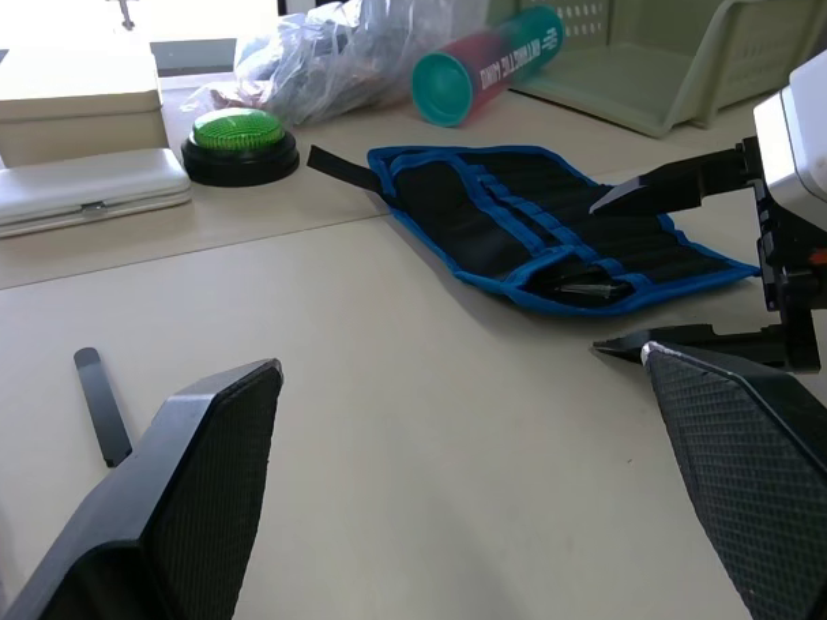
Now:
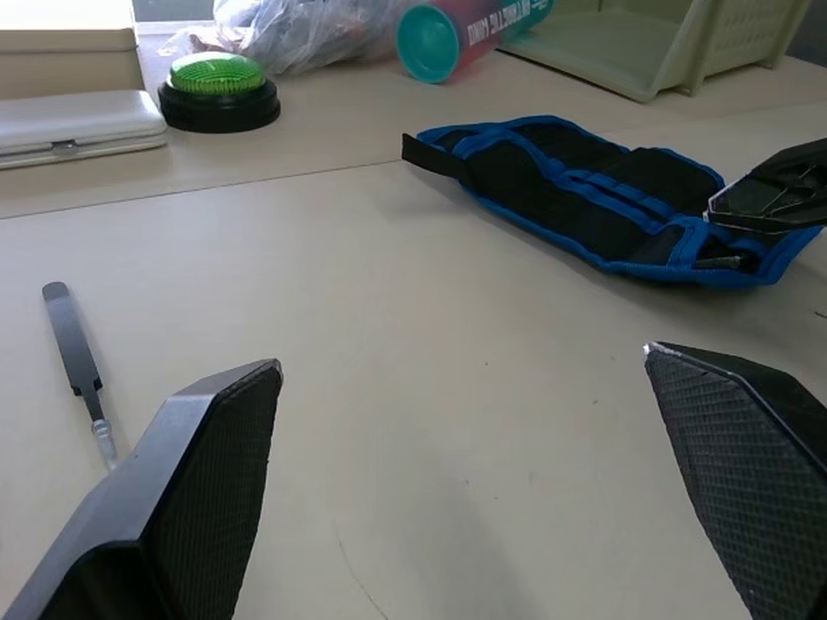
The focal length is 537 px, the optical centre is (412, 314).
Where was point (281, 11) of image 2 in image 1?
[299, 66]
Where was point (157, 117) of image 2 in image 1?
[181, 175]
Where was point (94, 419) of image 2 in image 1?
hidden
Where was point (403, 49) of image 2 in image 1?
[418, 96]
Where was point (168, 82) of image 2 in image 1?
[191, 139]
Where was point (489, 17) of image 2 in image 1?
[501, 60]
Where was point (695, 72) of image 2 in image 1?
[708, 105]
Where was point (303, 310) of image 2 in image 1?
[329, 369]
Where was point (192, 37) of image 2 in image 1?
[213, 92]
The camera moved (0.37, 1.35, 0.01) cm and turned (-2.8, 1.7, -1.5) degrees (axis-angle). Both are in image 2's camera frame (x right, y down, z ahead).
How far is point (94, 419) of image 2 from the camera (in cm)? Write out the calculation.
Match in image 1: hidden, so can't triangulate
Depth by eye ≈ 17.7 cm
